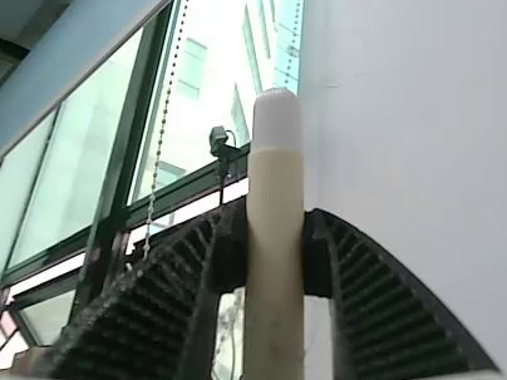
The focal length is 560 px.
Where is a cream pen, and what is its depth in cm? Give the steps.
Location: (277, 171)
Edges: (247, 248), (300, 248)
Size in the image = 300 - 247 = 53 px
Real size ~ 1.2 cm
Depth = focal length * real size / size in the image = 560 * 1.2 / 53 = 12.7 cm
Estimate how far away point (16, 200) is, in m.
2.042
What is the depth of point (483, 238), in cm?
54.5
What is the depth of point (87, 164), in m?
1.723
